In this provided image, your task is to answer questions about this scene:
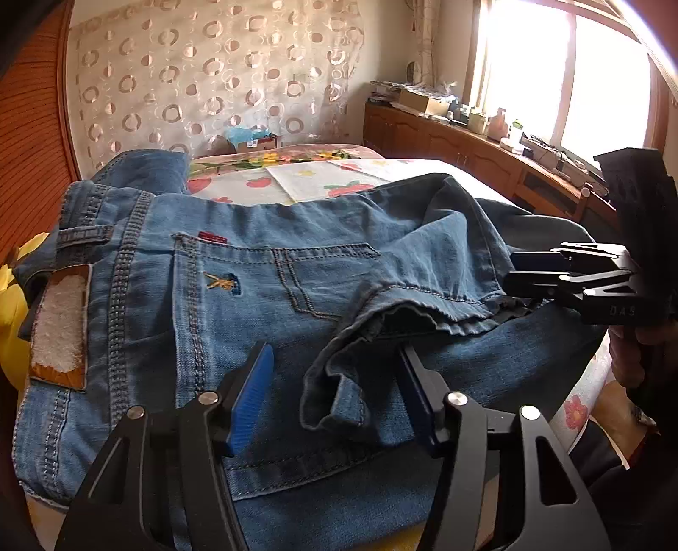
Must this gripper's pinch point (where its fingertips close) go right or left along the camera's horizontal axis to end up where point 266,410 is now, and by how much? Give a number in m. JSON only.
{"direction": "left", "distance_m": 0.028}

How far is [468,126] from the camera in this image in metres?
1.401

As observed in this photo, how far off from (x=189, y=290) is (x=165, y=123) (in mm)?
1977

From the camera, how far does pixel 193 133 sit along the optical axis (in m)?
1.459

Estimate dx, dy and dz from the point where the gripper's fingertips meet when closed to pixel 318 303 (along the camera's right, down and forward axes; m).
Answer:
(-0.008, -0.024, 0.013)

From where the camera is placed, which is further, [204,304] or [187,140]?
[187,140]

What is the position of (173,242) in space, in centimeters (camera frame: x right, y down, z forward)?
(-9.9, -2.6, 14.0)

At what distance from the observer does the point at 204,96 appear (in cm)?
131.7

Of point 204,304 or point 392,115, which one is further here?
point 392,115

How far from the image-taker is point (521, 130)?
1103mm

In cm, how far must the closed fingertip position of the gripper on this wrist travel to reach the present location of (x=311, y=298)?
3.3

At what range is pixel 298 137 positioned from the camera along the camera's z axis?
1836mm

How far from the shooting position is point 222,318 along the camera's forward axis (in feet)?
0.404

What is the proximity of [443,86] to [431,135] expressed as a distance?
0.563 meters

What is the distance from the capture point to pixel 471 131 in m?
1.314

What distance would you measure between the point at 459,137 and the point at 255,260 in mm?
1627

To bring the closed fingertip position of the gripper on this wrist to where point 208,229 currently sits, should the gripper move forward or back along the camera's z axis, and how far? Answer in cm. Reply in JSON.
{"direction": "forward", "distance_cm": 3.4}

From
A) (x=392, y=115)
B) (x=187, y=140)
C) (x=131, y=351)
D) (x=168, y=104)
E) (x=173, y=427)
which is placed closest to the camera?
(x=173, y=427)

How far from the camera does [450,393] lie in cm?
7.3

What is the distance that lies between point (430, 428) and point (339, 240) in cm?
15.0

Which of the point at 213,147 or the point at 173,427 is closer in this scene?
the point at 173,427

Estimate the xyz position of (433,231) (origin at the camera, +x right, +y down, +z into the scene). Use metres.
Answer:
(0.066, -0.035, 0.161)

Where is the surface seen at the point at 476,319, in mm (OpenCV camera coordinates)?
(80, 20, 131)

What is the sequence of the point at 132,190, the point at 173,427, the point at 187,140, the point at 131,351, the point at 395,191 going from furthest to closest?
the point at 187,140 > the point at 395,191 > the point at 132,190 > the point at 131,351 > the point at 173,427

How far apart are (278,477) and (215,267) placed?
0.118 meters

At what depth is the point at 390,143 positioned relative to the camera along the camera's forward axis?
1.797 meters

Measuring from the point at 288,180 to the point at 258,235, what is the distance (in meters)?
0.176
